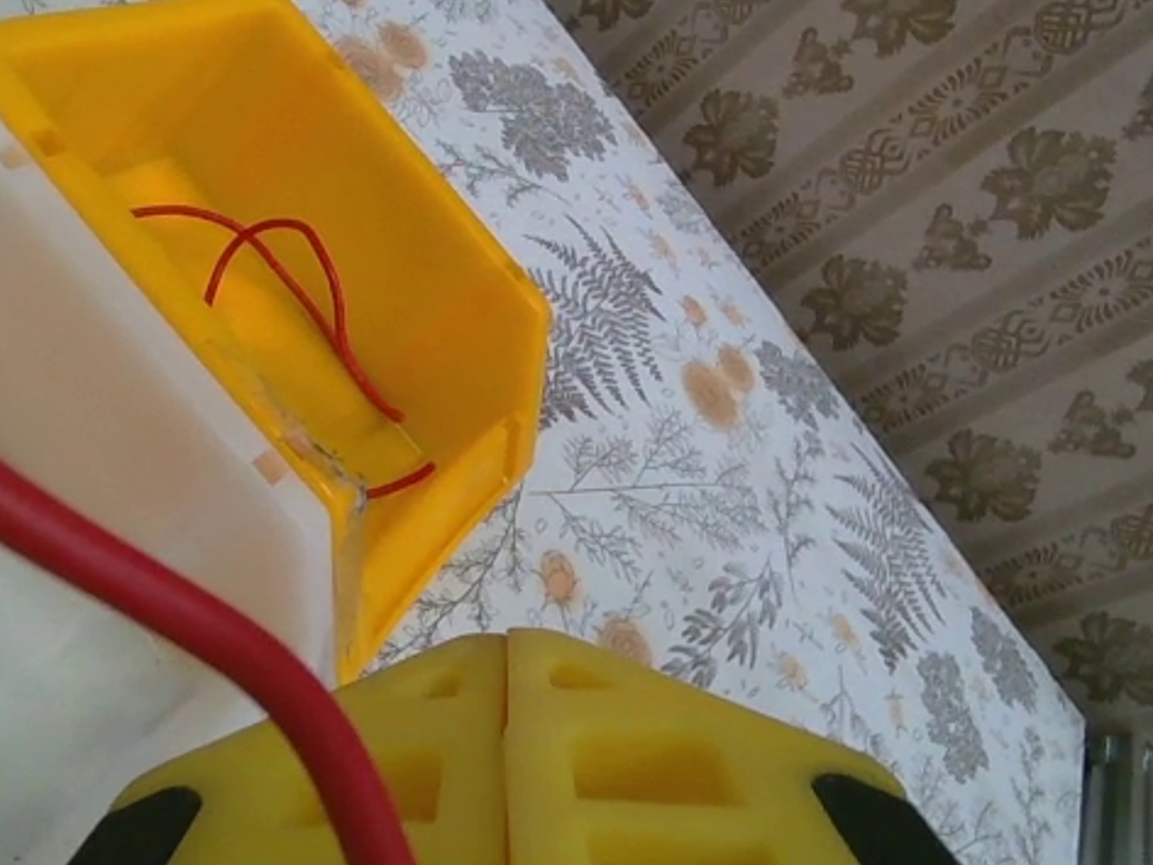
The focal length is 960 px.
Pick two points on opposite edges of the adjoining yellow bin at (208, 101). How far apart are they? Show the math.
Real size ≈ 17.9 cm
Edge pixels: (136, 5), (469, 529)
Size in pixels = √((469 - 136)² + (529 - 5)²) = 621 px
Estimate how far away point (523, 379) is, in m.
0.310
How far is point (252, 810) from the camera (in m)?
0.061
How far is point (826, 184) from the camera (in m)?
0.627
